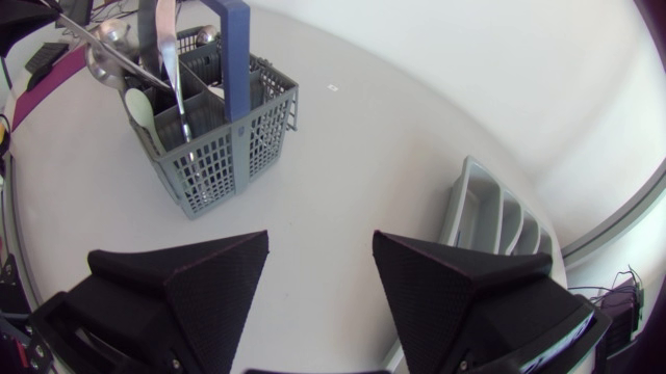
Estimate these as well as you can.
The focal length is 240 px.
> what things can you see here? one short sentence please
there's a cutlery basket with utensils in it, a grey divided tray, some cables and two black gripper fingers over a pale table.
> What's the front-to-back distance from the basket @ <225, 124> to pixel <372, 140>, relative to the camera? Use a full sentence.
Along the optical axis, pixel <372, 140> is offset behind the basket @ <225, 124> by 0.208 meters.
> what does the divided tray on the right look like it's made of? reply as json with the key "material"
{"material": "plastic"}
> i need the depth for pixel <353, 216>
Tell me briefly.
Pixel <353, 216> has a depth from the camera of 0.290 meters.
> Is it the organizer @ <489, 224> or pixel <181, 186> that's closer to the camera? Use a full sentence.
The organizer @ <489, 224> and pixel <181, 186> differ in depth, and the closer of them is pixel <181, 186>.
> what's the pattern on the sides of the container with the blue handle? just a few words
a grid of small holes
